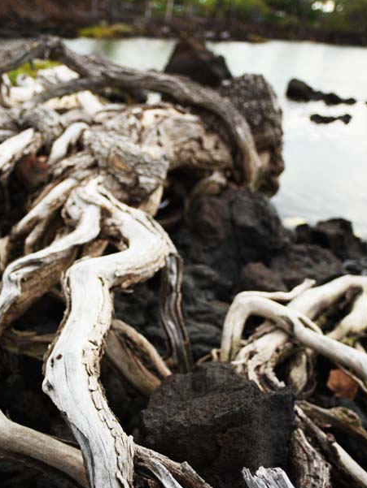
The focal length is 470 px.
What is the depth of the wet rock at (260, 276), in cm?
329.4
